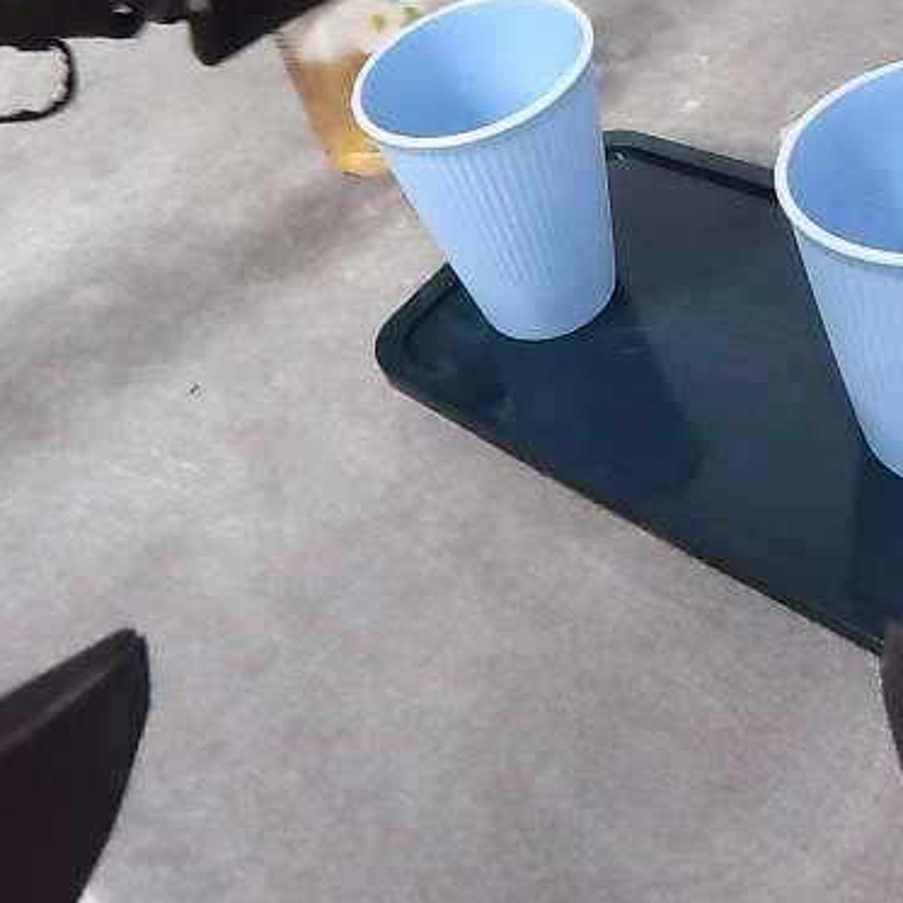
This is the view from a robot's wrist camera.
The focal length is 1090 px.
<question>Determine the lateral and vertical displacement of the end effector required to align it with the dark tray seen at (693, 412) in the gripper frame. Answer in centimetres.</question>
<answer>right 6.2 and down 7.0</answer>
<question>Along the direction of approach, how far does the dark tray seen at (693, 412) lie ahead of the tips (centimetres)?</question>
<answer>24.9</answer>
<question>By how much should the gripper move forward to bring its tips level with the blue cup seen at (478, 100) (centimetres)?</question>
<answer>31.5</answer>
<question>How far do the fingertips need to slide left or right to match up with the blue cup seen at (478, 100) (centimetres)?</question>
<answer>left 1.4</answer>
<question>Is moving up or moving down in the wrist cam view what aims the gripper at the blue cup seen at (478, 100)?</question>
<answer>up</answer>
